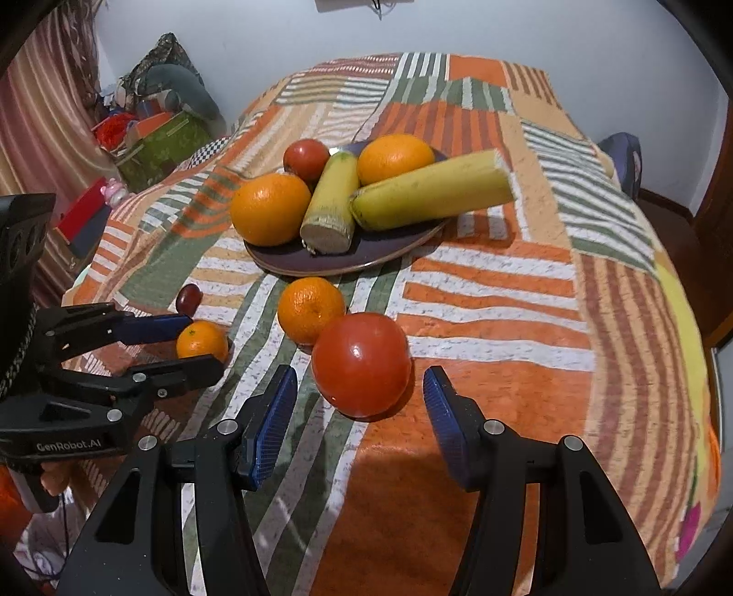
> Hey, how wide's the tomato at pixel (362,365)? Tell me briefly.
Approximately 4.2 centimeters.
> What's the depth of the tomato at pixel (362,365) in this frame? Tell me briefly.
Maybe 10.9 centimeters.
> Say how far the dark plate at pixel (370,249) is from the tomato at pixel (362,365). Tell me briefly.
Around 10.2 centimeters, point to point.
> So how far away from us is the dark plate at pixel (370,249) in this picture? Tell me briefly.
Around 19.1 centimeters.
